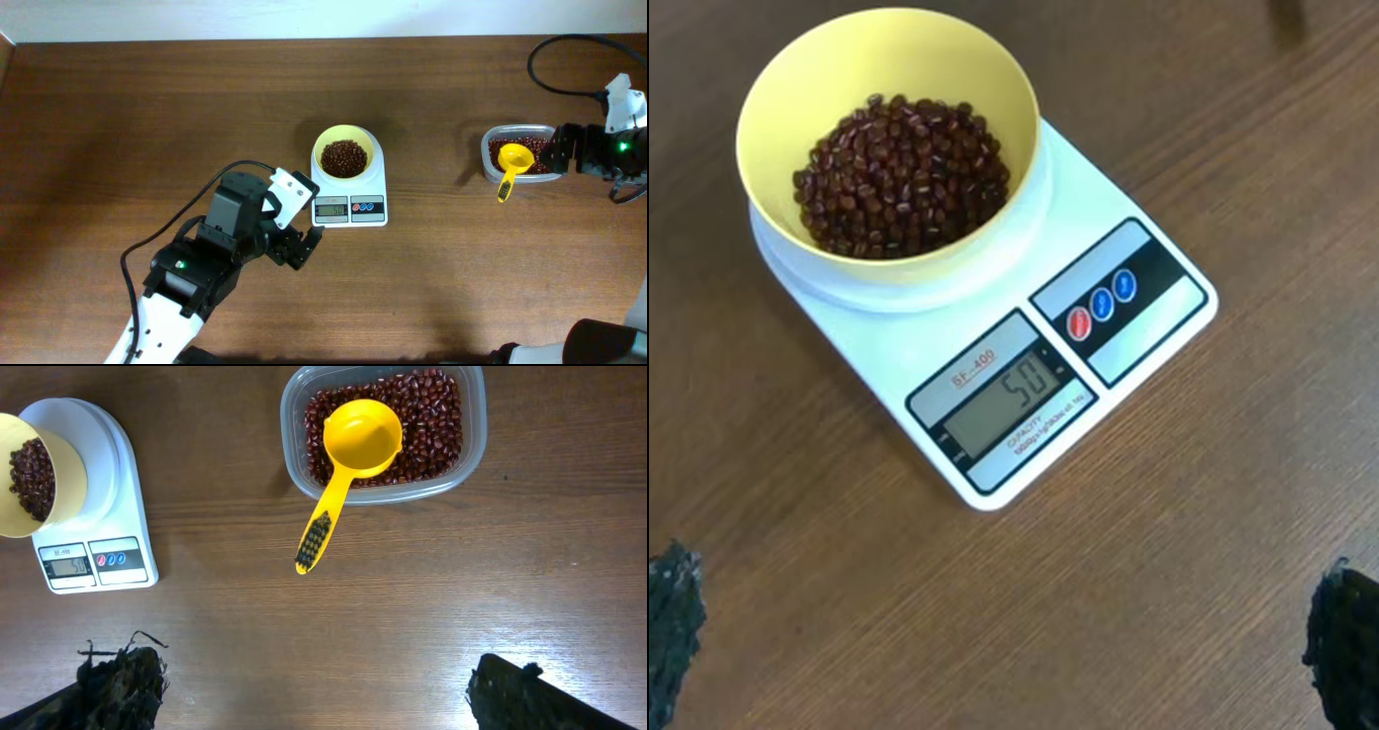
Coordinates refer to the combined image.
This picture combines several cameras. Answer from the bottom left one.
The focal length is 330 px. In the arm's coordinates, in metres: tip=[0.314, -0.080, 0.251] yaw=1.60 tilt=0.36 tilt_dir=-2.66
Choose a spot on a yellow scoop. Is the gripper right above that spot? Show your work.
Yellow scoop: pixel (359, 437)
Spot straight below the gripper: (361, 555)
Offset right in the image: about -0.002 m
Offset up in the image: about 0.109 m
Image right, in the arm's axes = (cos(yaw), sin(yaw)) = (cos(1.60), sin(1.60)) = (-0.029, 1.000)
Image up, in the arm's axes = (-sin(yaw), cos(yaw)) = (-1.000, -0.029)
Move = offset right * image right + offset up * image up = -0.002 * (-0.029, 1.000) + 0.109 * (-1.000, -0.029) = (-0.109, -0.005) m
Goal = tip + move = (0.314, -0.080) + (-0.109, -0.005) = (0.205, -0.085) m
Distance to move = sqrt((-0.109)^2 + (-0.005)^2) = 0.109 m
Lined up (within 0.02 m)? 0.109 >= 0.02, so no
